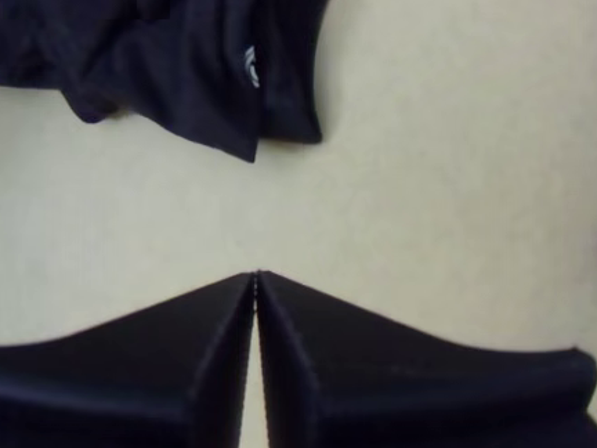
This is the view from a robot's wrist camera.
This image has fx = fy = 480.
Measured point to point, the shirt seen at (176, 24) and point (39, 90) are 18.0 centimeters apart.
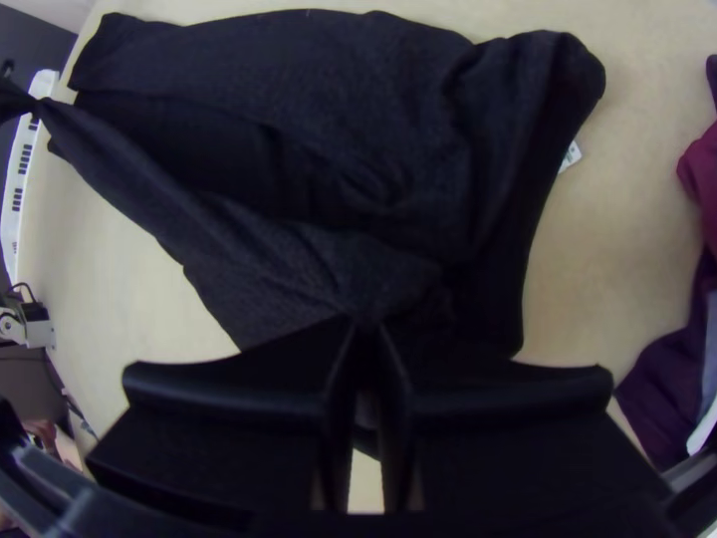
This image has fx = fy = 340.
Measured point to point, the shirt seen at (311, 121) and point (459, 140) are 8.8 centimeters apart.
